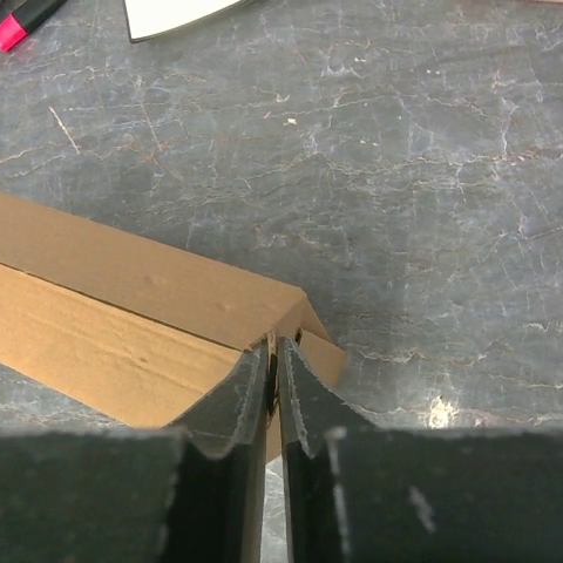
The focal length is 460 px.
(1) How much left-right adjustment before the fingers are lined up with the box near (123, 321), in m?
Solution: Around 0.06 m left.
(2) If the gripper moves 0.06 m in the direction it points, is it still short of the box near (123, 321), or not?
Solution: No
